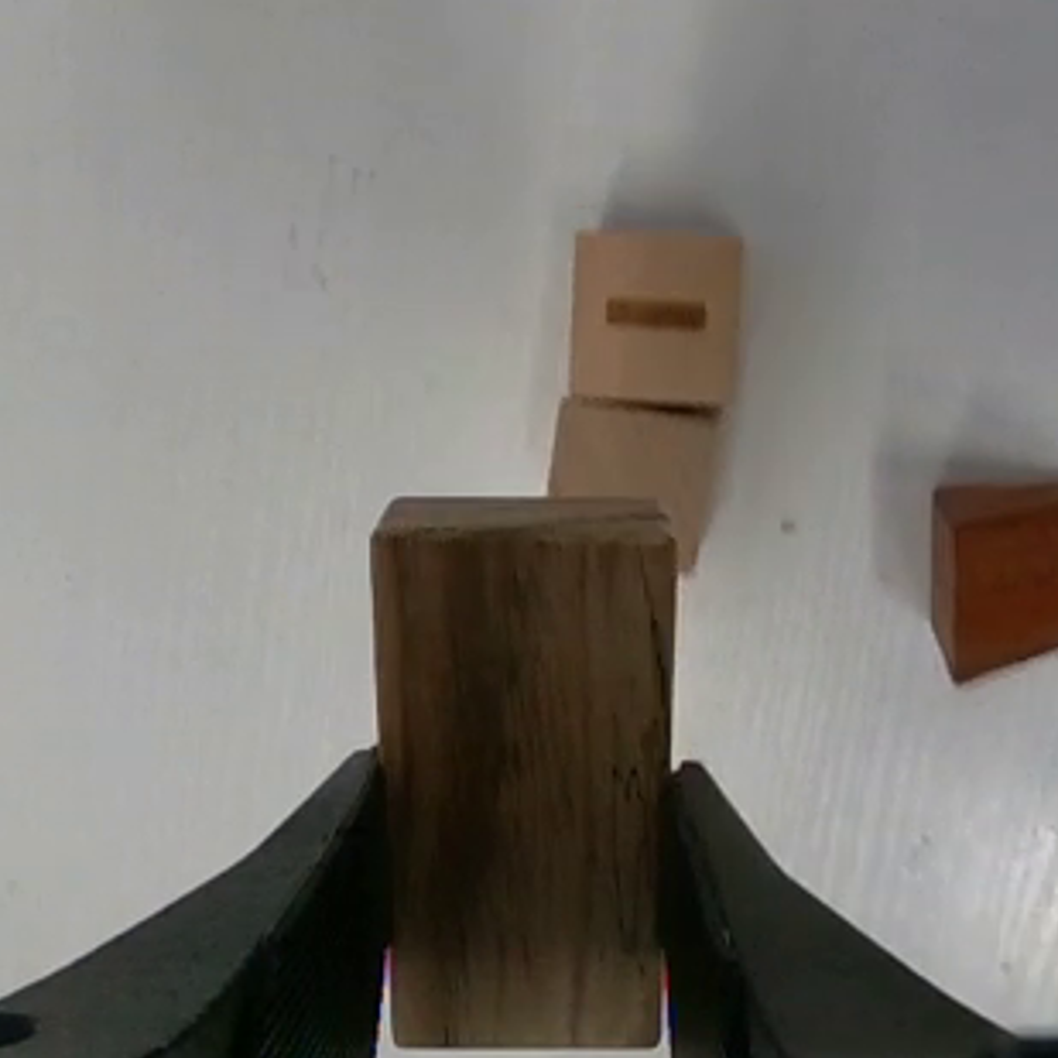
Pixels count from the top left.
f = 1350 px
**Question:** Check whether the width of the light tan block at pixel column 652, row 292 is under 0.05 m. Yes or no?
**Answer:** Yes.

**Question:** Let me know the depth of the light tan block at pixel column 652, row 292.
**Answer:** ~0.240 m.

